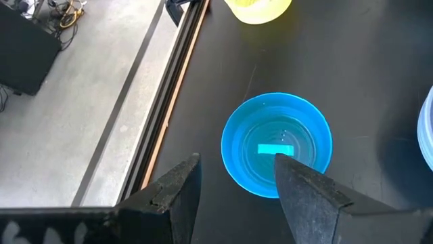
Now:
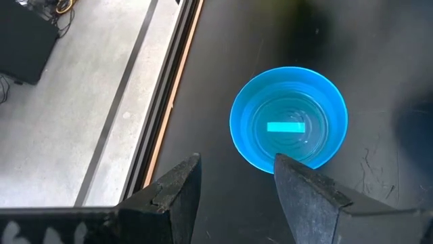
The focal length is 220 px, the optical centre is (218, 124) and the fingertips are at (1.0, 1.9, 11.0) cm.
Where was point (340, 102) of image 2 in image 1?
[325, 126]
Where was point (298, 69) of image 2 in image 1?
[287, 96]
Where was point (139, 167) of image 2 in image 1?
[133, 182]
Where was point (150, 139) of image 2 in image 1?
[145, 154]
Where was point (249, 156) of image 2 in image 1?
[238, 178]
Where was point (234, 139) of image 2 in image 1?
[224, 160]
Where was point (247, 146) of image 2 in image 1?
[237, 167]
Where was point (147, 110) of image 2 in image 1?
[144, 124]
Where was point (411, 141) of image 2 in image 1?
[393, 167]
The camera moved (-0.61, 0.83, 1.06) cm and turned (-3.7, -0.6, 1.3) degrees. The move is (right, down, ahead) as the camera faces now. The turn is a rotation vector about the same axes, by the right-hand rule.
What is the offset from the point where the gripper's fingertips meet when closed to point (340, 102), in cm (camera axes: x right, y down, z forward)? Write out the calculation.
Match in image 1: (325, 126)
Lens distortion: small
With the camera's turn undone = (325, 126) rotated by (3.7, 0.6, -1.3) degrees = (328, 109)
Disparity in x = 328 - 340 = -12 px
Pixels from centre = 328 - 218 = 110 px
Depth = (focal length · move right - pixels from centre · move ahead) / disparity = (220 · (-0.61) - 110 · 1.06) / (-12) = (-134.2 - 116.6) / (-12) = -250.8 / (-12) = 20.9 cm
Right of the camera = (x - centre x) · depth / focal length = (340 - 218) · 20.9 / 220 = 11.6 cm
Down from the camera = (y - centre y) · depth / focal length = (102 - 124) · 20.9 / 220 = -2.1 cm
From the fingertips = (right, down, depth) - fingertips = (11.6, -2.1, 20.9) - (1.0, 1.9, 11.0) = (10.6, -4.0, 9.9) cm
Between the fingers? no
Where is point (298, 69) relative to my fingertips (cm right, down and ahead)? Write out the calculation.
Match in image 1: (287, 96)
Lens distortion: small, but the point shifts too little to triangulate reliably
Depth ≈ 23.6 cm
Right of the camera = (x - centre x) · depth / focal length = (298 - 218) · 23.6 / 220 = 8.6 cm
Down from the camera = (y - centre y) · depth / focal length = (69 - 124) · 23.6 / 220 = -5.9 cm
From the fingertips = (right, down, depth) - fingertips = (8.6, -5.9, 23.6) - (1.0, 1.9, 11.0) = (7.6, -7.8, 12.6) cm
Between the fingers? no
